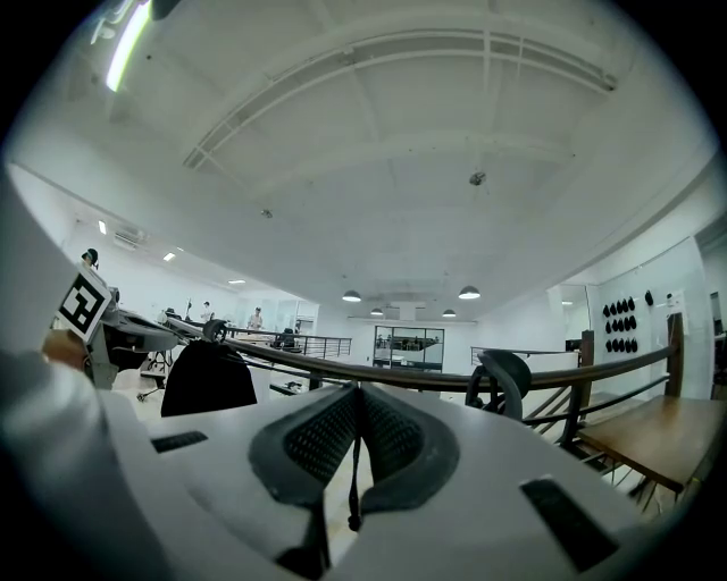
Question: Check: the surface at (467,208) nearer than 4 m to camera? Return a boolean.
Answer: true

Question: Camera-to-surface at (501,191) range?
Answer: 2.02 m

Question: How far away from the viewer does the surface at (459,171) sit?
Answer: 1.96 m

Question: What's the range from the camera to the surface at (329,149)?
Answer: 1.92 m

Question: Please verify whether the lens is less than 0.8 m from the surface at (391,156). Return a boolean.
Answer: false

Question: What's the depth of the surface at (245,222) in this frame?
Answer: 2.61 m

